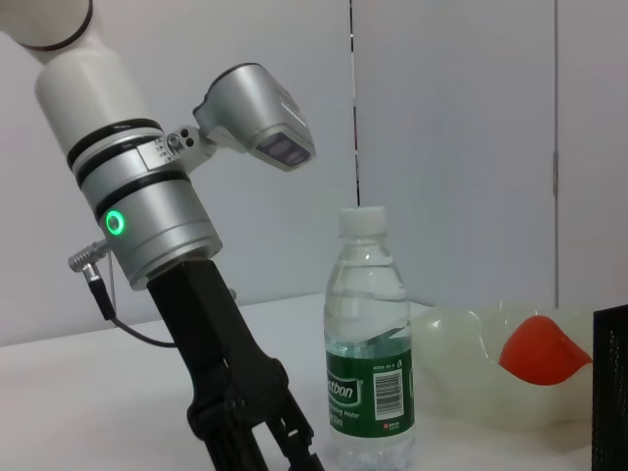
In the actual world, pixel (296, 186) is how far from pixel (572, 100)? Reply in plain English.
Estimated: 45.9 centimeters.

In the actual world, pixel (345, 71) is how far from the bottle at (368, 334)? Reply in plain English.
Estimated: 67.8 centimeters.

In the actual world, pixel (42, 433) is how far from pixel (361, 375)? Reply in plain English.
Estimated: 29.1 centimeters.

